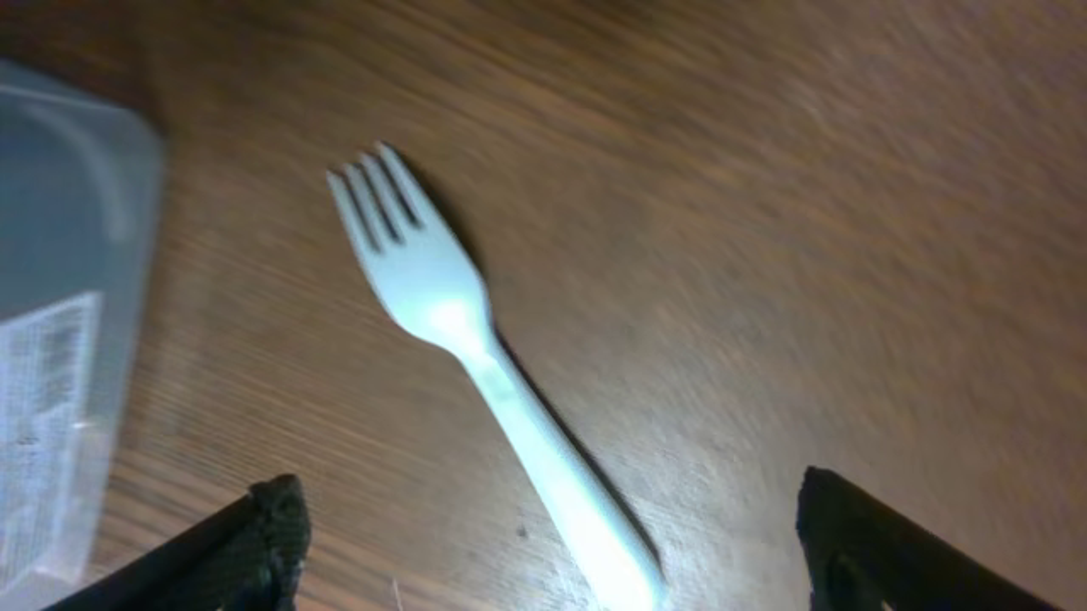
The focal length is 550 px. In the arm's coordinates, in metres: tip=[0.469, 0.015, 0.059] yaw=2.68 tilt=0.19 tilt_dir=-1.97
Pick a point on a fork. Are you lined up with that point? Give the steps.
Fork: pixel (420, 272)
Going straight down, the gripper lands at: (542, 369)
Error right in the picture ≈ -0.031 m
Error up in the picture ≈ 0.030 m
Picture right, in the arm's axes = (cos(yaw), sin(yaw)) = (cos(2.68), sin(2.68)) = (-0.895, 0.445)
Picture up, in the arm's axes = (-sin(yaw), cos(yaw)) = (-0.445, -0.895)
Move = error right × picture right + error up × picture up = -0.031 × (-0.895, 0.445) + 0.030 × (-0.445, -0.895) = (0.014, -0.041) m
Target = tip + move = (0.469, 0.015) + (0.014, -0.041) = (0.483, -0.026) m
Distance to move = √(0.014² + (-0.041)²) = 0.043 m
Lined up (within 0.02 m)? 0.043 ≥ 0.02, so no
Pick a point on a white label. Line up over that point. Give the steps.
White label: pixel (46, 338)
Going straight down, the gripper lands at: (542, 369)
Error right in the picture ≈ -0.108 m
Error up in the picture ≈ 0.020 m
Picture right, in the arm's axes = (cos(yaw), sin(yaw)) = (cos(2.68), sin(2.68)) = (-0.895, 0.445)
Picture up, in the arm's axes = (-sin(yaw), cos(yaw)) = (-0.445, -0.895)
Move = error right × picture right + error up × picture up = -0.108 × (-0.895, 0.445) + 0.020 × (-0.445, -0.895) = (0.088, -0.066) m
Target = tip + move = (0.469, 0.015) + (0.088, -0.066) = (0.557, -0.051) m
Distance to move = √(0.088² + (-0.066)²) = 0.110 m
Already lined up (within 0.02 m)? 0.110 ≥ 0.02, so no
